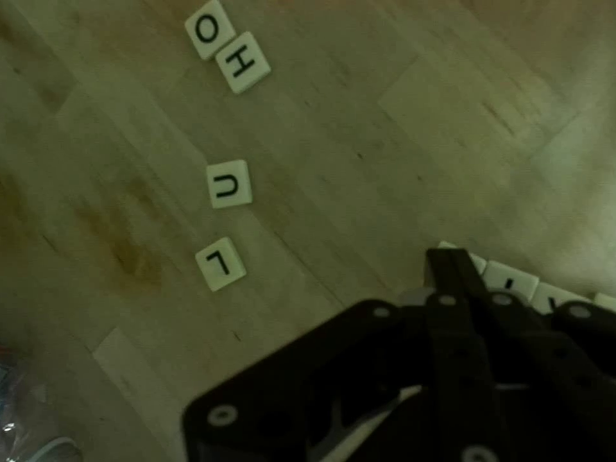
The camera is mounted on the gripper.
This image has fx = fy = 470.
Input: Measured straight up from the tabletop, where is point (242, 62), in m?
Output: 0.000 meters
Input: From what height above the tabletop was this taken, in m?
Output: 0.180 meters
